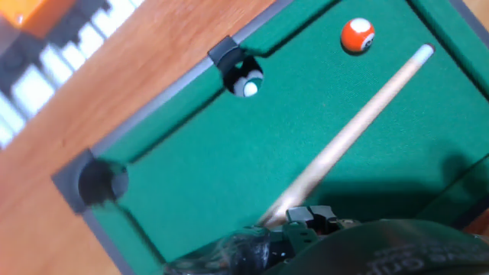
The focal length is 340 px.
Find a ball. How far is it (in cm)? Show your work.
Location: (359, 31)
Opposite edges: (343, 28), (372, 42)
Size in pixels = √((372 - 343)² + (42 - 28)²) = 32 px
Physical size ≈ 2.7 cm
Distance from the camera = focal length × physical size / size in pixels = 340 × 2.7 / 32 = 28.7 cm
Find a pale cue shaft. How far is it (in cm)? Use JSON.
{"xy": [299, 190], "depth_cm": 27.9}
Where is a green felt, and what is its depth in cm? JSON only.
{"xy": [209, 178], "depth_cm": 29.2}
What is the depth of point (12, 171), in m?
0.35
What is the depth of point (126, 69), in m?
0.36
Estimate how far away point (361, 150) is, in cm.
28.8
